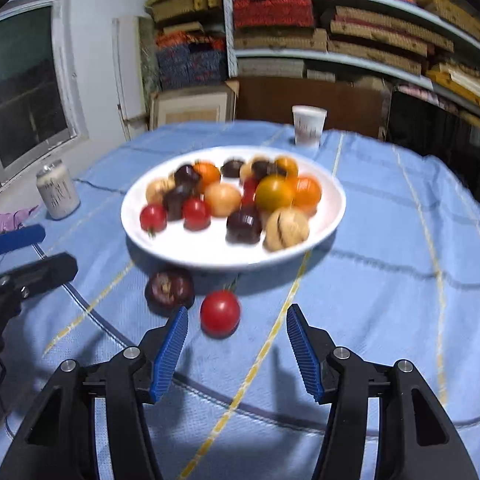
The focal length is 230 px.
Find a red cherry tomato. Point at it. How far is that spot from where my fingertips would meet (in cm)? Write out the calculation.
Where the fingertips would meet: at (239, 314), depth ≈ 12.9 cm
Red cherry tomato: at (221, 309), depth ≈ 15.4 cm
Ahead = object depth − fingertip depth = 15.4 − 12.9 = 2.5 cm
Right of the fingertips ≈ -1.3 cm
Down from the fingertips ≈ 0.3 cm
Total distance = √(ahead² + right² + down²) = √(2.5² + (-1.3)² + 0.3²) = 2.8 cm
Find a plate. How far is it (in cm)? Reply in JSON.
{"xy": [204, 250], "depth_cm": 21.6}
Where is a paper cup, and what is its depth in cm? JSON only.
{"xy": [309, 119], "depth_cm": 37.9}
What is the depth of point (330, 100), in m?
0.948
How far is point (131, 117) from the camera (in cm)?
125.9
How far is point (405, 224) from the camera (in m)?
0.247
